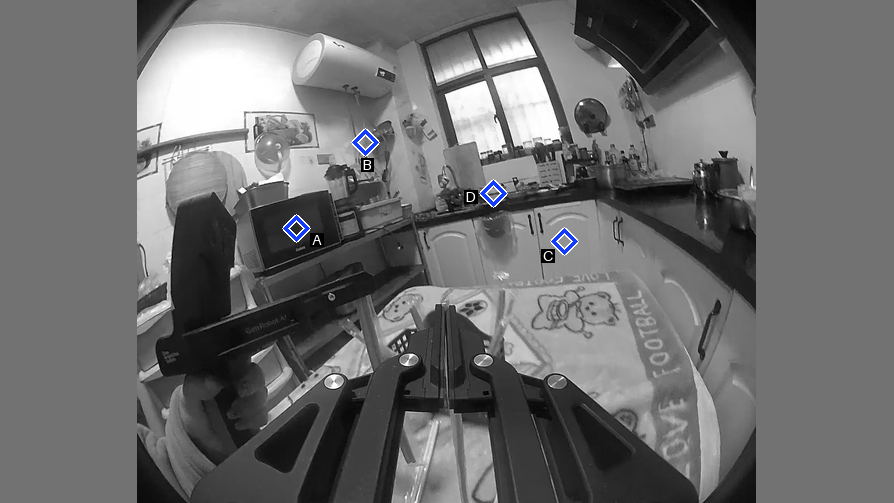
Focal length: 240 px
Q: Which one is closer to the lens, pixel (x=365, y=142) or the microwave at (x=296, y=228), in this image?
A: the microwave at (x=296, y=228)
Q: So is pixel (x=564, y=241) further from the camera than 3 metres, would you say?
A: no
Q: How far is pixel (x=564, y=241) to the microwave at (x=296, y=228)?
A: 1.47 metres
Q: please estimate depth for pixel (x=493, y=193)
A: 1.78 metres
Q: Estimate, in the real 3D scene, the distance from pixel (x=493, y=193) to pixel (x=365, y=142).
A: 1.16 metres
